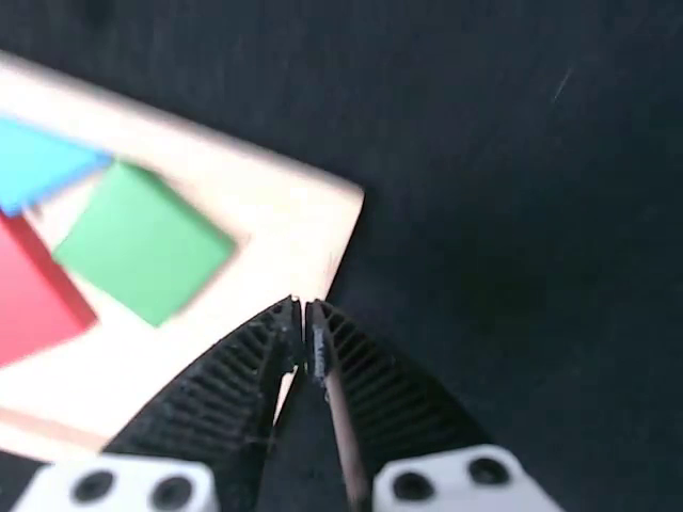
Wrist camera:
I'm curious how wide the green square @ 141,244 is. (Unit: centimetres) 3.6
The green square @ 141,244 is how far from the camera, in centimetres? 13.3
